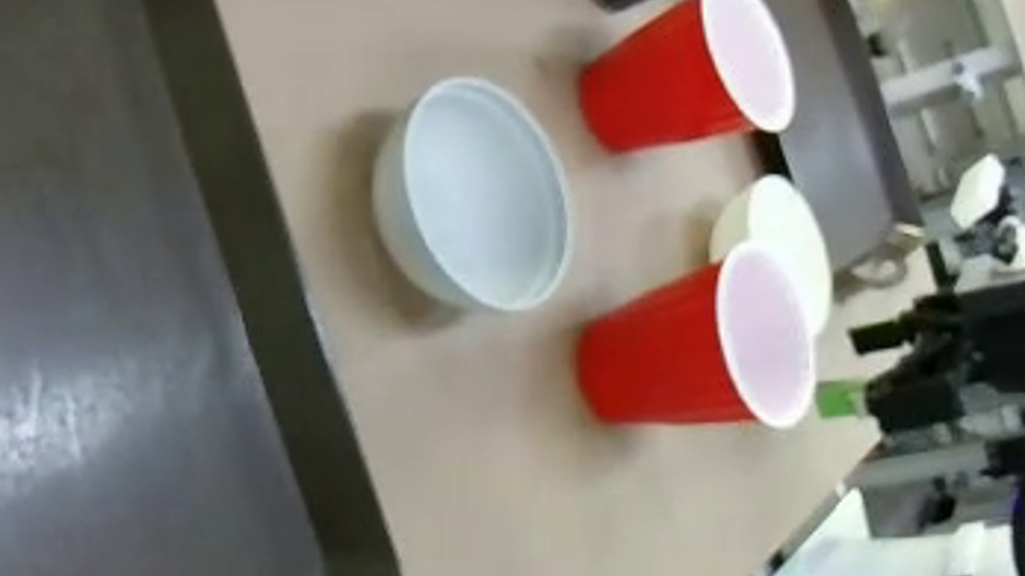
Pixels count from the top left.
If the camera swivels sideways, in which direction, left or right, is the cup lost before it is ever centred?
left

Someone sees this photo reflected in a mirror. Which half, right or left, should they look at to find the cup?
left

